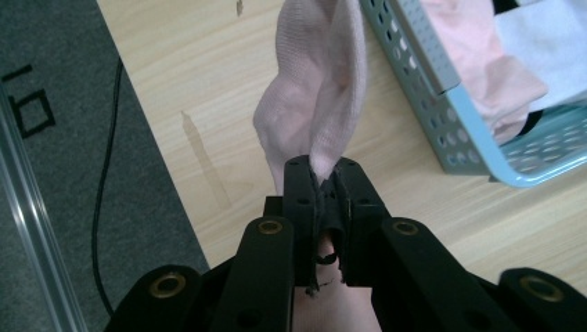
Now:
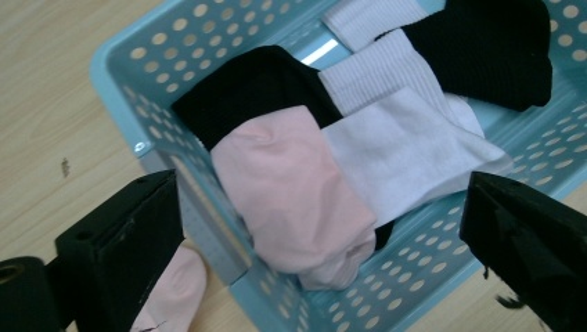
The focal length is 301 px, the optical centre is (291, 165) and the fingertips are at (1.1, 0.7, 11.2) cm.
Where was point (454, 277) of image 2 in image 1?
out of view
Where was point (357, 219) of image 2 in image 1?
[531, 87]
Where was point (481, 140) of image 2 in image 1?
out of view
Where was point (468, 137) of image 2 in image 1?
out of view
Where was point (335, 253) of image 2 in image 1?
[505, 112]
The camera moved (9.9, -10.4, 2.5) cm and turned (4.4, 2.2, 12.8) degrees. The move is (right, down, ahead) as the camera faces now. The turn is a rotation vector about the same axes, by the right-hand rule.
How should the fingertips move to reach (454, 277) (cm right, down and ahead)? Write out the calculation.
In image 1: out of view, so can't triangulate
Depth ≈ 14.1 cm
Right of the camera = (x − centre x) × depth ÷ focal length = (454 − 291) × 14.1 ÷ 301 = 7.6 cm
Down from the camera = (y − centre y) × depth ÷ focal length = (277 − 165) × 14.1 ÷ 301 = 5.2 cm
From the fingertips = (right, down, depth) − fingertips = (7.6, 5.2, 14.1) − (1.1, 0.7, 11.2) = (6.5, 4.5, 2.9) cm
Is that point where the fingertips would close? no
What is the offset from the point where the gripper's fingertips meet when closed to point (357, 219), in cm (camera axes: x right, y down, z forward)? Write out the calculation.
In image 1: (531, 87)
Lens distortion: small
With the camera's turn undone = (531, 87) rotated by (-4.4, -2.2, -12.8) degrees = (488, 66)
Disparity in y = 66 − 219 = -153 px
Pixels from centre = 66 − 165 = -99 px
Depth = (focal length × move down − pixels from centre × move ahead) ÷ disparity = (301 × (-10.4) − (-99) × 2.5) ÷ (-153) = (-3130.4 − (-247.5)) ÷ (-153) = -2882.9 ÷ (-153) = 18.8 cm
Right of the camera = (x − centre x) × depth ÷ focal length = (357 − 291) × 18.8 ÷ 301 = 4.1 cm
Down from the camera = (y − centre y) × depth ÷ focal length = (219 − 165) × 18.8 ÷ 301 = 3.4 cm
From the fingertips = (right, down, depth) − fingertips = (4.1, 3.4, 18.8) − (1.1, 0.7, 11.2) = (3.0, 2.7, 7.6) cm
Is that point where the fingertips would close? no
